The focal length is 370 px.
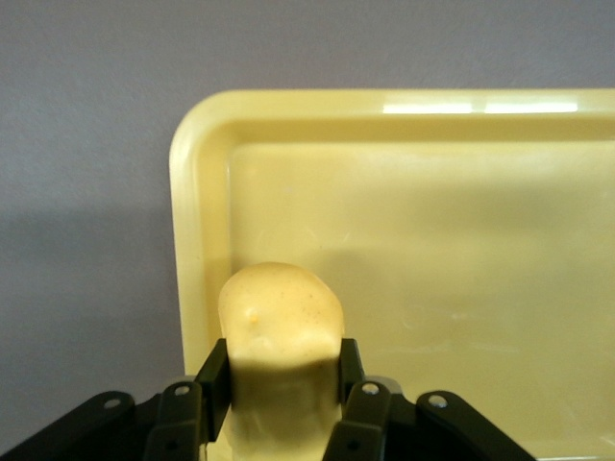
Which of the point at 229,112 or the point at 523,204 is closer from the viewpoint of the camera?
the point at 229,112

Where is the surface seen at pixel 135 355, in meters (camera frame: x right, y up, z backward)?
(-0.109, -0.075, -0.230)

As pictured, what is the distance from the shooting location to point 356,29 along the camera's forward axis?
0.21 metres

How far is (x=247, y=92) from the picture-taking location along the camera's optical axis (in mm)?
188

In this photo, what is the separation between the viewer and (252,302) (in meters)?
0.14

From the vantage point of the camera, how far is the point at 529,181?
220 millimetres

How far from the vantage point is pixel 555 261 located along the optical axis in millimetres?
227

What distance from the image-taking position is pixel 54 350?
22.9cm

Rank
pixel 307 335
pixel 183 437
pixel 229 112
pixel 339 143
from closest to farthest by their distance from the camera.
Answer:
pixel 183 437
pixel 307 335
pixel 229 112
pixel 339 143

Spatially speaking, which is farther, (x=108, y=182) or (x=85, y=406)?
(x=108, y=182)

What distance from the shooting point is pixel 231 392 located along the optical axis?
147 mm

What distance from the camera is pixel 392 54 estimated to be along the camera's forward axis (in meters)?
0.21

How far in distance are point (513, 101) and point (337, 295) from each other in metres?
0.14

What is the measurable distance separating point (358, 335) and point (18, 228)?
215 mm

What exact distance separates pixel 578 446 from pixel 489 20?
0.892 feet

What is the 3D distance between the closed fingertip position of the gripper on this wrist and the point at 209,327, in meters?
0.07

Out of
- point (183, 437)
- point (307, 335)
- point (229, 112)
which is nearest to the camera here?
point (183, 437)

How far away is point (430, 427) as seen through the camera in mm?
103

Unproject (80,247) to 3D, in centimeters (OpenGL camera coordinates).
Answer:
(-13.8, -0.8, -22.2)

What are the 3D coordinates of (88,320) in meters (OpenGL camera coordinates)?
(-0.136, -0.053, -0.227)

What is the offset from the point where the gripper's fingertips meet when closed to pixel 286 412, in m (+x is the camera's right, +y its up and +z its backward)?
(0.002, -0.004, 0.026)

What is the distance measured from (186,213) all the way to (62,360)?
0.13 m

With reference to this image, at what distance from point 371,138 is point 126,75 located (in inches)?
5.64

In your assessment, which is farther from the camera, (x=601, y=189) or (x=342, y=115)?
(x=601, y=189)

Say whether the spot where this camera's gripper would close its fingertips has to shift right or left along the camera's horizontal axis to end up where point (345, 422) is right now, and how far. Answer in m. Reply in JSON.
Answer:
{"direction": "right", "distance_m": 0.019}

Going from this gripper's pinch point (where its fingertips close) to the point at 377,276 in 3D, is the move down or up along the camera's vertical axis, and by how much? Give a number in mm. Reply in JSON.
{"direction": "up", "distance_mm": 37}
